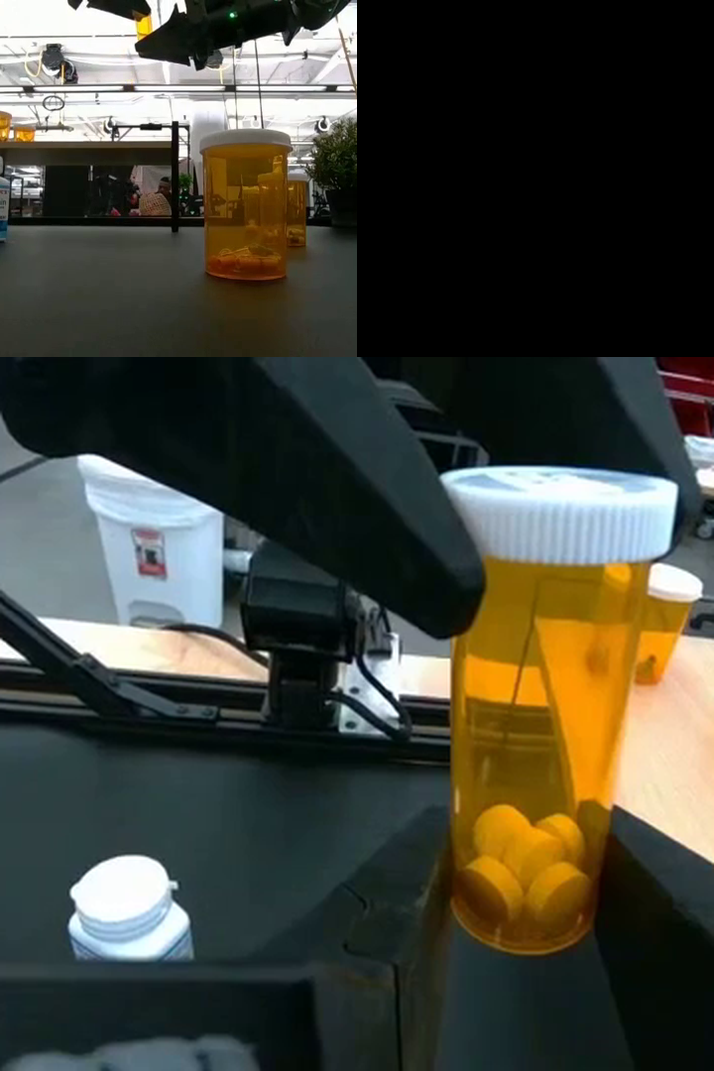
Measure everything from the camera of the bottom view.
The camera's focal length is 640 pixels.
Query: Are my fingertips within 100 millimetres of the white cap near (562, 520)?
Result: yes
